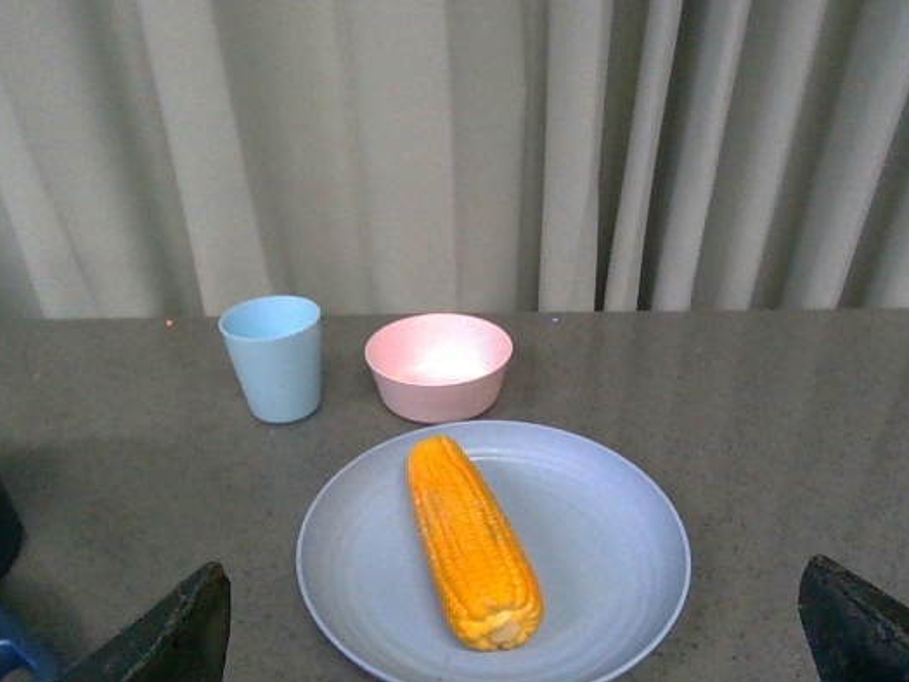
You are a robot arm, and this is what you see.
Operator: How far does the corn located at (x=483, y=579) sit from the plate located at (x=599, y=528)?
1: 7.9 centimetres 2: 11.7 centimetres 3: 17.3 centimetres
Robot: 2
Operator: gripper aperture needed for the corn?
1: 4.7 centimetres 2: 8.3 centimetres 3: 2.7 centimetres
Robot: 1
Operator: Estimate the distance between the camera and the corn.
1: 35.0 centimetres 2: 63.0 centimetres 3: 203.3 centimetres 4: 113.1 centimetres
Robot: 1
